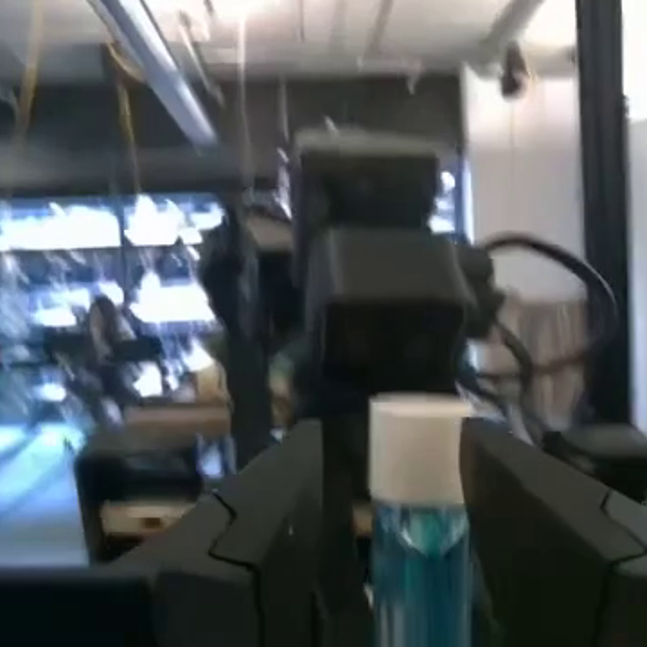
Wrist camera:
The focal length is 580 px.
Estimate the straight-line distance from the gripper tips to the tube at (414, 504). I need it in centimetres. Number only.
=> 1.6
